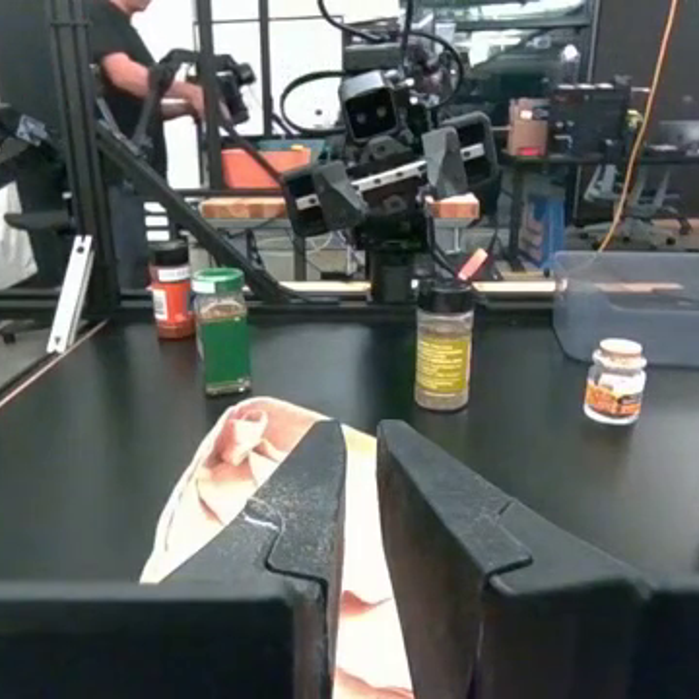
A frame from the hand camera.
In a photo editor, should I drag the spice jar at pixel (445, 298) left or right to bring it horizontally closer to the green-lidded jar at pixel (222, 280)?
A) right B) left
B

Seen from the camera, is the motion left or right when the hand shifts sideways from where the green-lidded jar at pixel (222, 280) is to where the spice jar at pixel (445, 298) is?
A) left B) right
B

